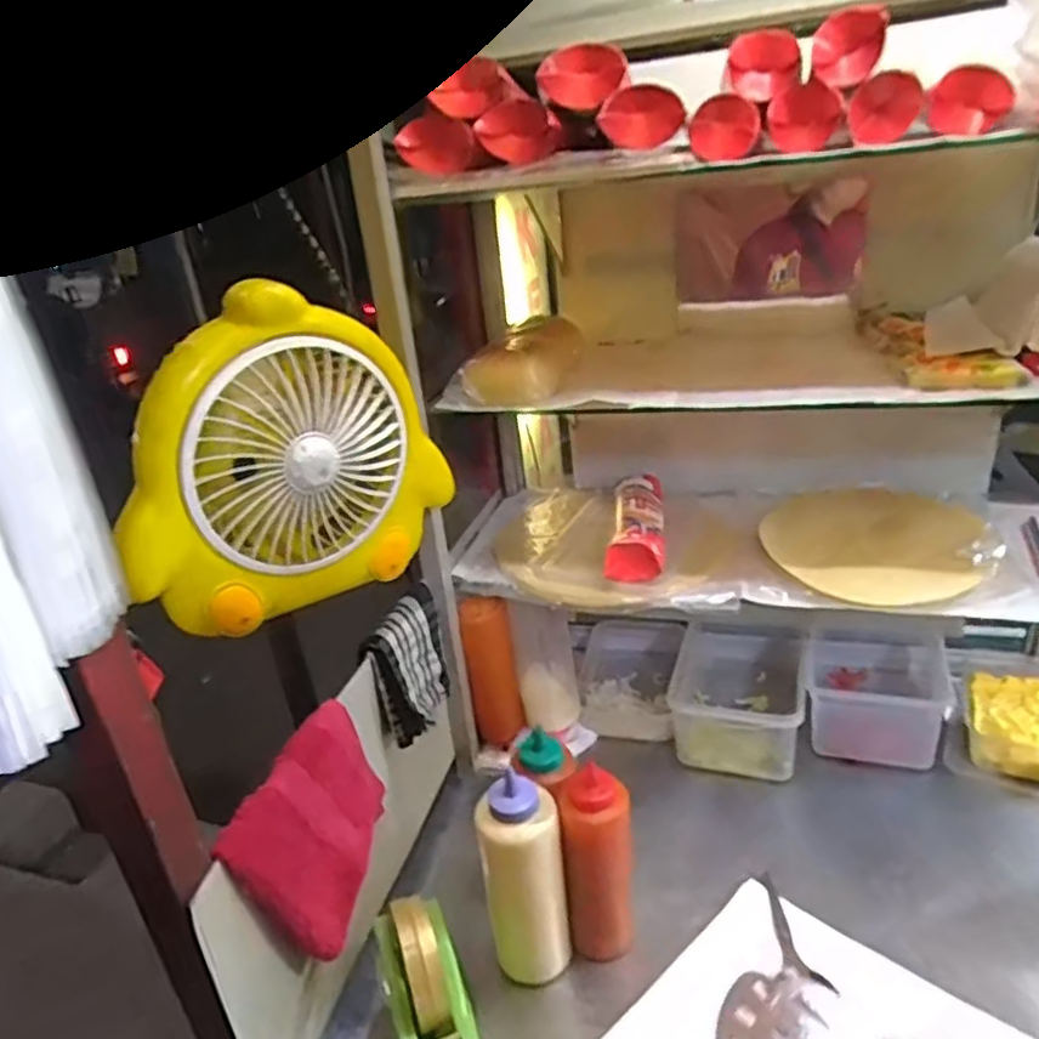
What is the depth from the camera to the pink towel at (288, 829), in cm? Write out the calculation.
Opposite edges: (351, 716), (232, 877)
Real size parallel to the image plane ≈ 15.6 cm
Apparent size = sqrt((351 - 232)^2 + (877 - 716)^2) = 200 px
Focal length ≈ 750 px
Depth = focal length * real size / apparent size = 750 * 15.6 / 200 = 58.5 cm
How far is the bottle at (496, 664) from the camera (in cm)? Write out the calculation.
Opposite edges: (479, 596), (505, 750)
Real size parallel to the image plane ≈ 18.5 cm
Apparent size = sqrt((505 - 479)^2 + (750 - 596)^2) = 156 px
Depth = focal length * real size / apparent size = 750 * 18.5 / 156 = 88.9 cm
